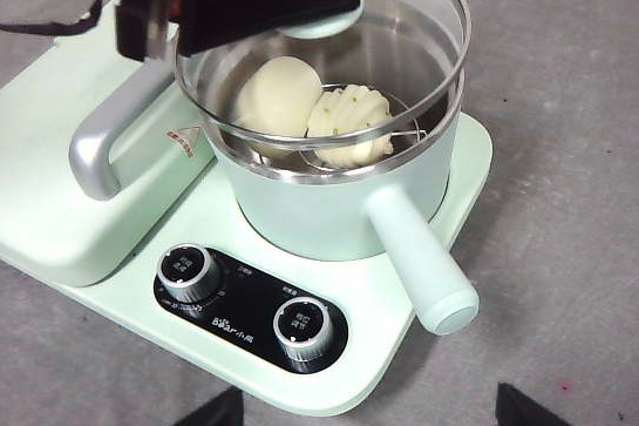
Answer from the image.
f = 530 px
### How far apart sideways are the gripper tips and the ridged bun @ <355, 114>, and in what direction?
Left: 0.7cm

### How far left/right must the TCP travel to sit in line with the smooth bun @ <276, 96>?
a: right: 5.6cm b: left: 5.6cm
b: left: 5.6cm

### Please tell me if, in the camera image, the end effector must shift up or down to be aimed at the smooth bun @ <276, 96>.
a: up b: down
a: up

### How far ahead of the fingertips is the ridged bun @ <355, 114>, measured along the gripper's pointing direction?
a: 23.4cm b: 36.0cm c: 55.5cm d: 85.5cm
a: 23.4cm

